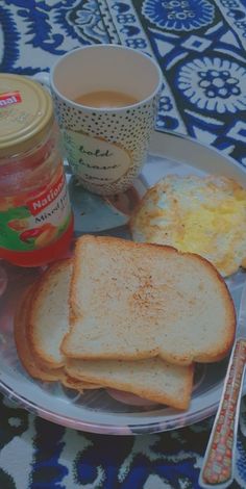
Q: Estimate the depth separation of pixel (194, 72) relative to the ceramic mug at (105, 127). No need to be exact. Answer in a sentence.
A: Along the optical axis, pixel (194, 72) is offset behind the ceramic mug at (105, 127) by 21 cm.
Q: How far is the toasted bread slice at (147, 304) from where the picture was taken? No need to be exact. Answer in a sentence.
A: Relative to the camera, the toasted bread slice at (147, 304) sits at a depth of 57 cm.
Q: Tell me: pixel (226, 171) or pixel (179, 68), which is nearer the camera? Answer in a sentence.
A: Of pixel (226, 171) and pixel (179, 68), the camera is closer to pixel (226, 171).
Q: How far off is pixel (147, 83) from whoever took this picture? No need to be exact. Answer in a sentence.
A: Relative to the camera, pixel (147, 83) sits at a depth of 65 cm.
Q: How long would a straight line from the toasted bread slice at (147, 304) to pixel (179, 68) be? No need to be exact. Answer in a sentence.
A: The distance from the toasted bread slice at (147, 304) to pixel (179, 68) is 32 cm.
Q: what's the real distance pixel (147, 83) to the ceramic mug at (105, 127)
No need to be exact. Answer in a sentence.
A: distance from pixel (147, 83) to the ceramic mug at (105, 127) is roughly 7 cm
